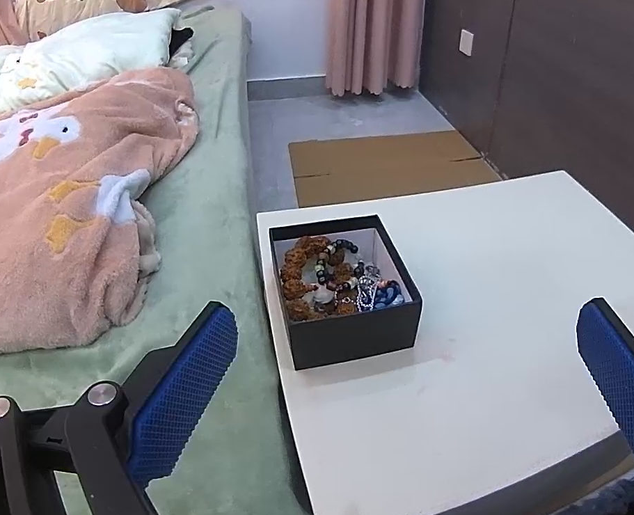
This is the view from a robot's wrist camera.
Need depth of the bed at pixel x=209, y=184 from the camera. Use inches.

22.6in

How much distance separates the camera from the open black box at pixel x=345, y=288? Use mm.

365mm

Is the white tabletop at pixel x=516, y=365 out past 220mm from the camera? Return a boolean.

true

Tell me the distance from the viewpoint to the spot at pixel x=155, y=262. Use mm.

441mm

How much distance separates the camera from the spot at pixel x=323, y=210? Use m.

0.513m

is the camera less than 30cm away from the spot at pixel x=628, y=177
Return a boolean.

false

